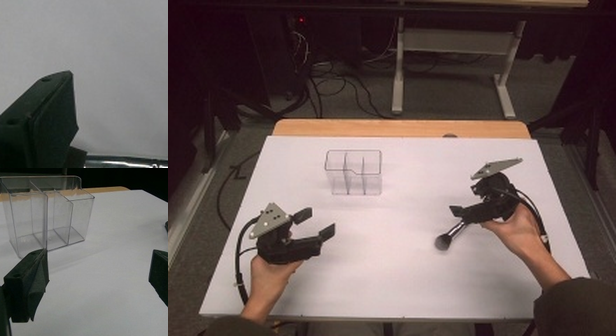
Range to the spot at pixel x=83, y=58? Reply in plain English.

8.6 inches.

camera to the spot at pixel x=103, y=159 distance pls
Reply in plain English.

It's roughly 6.7 inches from the lens.

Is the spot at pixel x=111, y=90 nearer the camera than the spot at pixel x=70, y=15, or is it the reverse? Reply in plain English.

The spot at pixel x=111, y=90, I think.

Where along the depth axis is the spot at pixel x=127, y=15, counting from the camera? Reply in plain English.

Approximately 8.9 inches.

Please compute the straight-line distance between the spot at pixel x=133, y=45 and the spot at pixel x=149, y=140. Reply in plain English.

3.0 inches

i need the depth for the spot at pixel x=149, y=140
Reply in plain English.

I'd estimate 7.3 inches.

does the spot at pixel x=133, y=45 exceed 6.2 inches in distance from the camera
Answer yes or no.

Yes

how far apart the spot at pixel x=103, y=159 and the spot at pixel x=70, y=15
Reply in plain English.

I'd say 4.9 inches.

